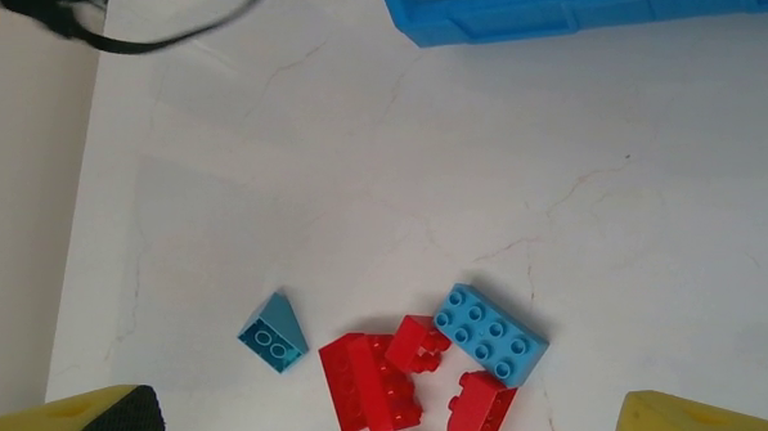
### Would the small blue sloped brick at pixel [273, 333] have to shift right in the image to move horizontally toward the light blue brick at pixel [490, 333]?
yes

### A guess about which side of the small blue sloped brick at pixel [273, 333] the light blue brick at pixel [490, 333] is on turned out correct. Which side was guessed, left or right?
right

